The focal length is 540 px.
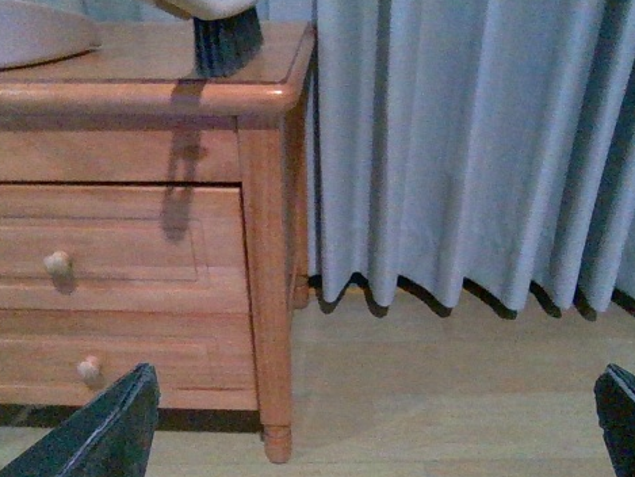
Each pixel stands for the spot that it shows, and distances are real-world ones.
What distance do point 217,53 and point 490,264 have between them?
24.49 inches

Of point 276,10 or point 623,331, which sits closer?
point 276,10

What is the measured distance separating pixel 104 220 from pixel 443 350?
625 millimetres

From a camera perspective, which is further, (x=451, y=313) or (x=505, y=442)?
(x=451, y=313)

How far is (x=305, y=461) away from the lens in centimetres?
72.4

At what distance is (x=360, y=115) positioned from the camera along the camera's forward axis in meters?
0.827

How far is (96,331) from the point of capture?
0.589 meters

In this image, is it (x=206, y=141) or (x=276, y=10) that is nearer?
(x=206, y=141)

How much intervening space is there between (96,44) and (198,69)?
0.179 m

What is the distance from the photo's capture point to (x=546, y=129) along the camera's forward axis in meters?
0.793

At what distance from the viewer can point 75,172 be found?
50.8 cm

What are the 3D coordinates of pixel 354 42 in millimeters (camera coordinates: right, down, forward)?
(52, -276, 773)

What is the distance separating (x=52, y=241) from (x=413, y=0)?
53.9 cm

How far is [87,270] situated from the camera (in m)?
0.552

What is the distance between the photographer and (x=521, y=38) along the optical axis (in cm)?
77.6

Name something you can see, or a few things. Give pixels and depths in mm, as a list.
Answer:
- curtain (519, 110): 817 mm

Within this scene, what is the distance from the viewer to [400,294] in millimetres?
1066

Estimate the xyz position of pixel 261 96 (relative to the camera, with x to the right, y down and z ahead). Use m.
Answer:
(-0.045, -0.114, 0.443)
